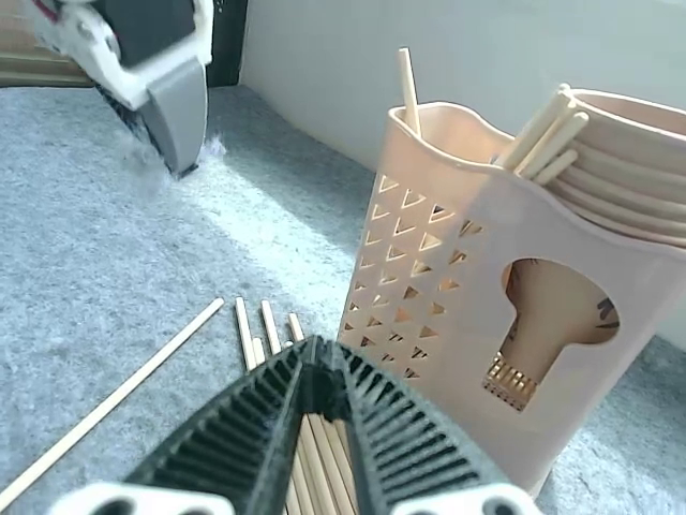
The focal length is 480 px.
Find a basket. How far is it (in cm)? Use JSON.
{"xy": [461, 279], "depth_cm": 22.5}
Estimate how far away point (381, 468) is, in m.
0.082
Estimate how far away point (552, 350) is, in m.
0.216
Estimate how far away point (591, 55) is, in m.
0.421
